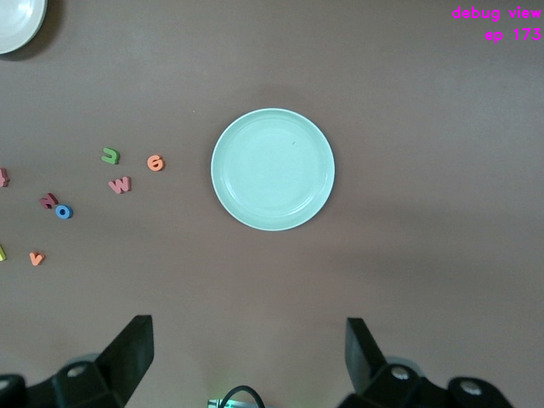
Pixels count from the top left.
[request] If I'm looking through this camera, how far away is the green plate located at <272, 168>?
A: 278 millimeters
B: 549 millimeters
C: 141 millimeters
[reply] B
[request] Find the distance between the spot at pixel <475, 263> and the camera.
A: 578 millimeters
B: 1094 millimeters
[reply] A
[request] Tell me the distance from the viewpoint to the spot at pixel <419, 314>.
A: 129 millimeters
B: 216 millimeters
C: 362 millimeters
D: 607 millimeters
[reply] D
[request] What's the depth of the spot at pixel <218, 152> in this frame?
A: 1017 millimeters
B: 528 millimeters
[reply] B
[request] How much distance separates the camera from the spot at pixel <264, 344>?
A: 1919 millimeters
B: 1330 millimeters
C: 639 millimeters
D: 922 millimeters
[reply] C
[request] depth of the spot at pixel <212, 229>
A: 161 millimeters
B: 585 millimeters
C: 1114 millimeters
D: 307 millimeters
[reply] B
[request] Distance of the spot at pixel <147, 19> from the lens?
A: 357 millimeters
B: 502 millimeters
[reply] B
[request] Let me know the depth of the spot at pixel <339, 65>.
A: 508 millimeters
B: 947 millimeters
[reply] A
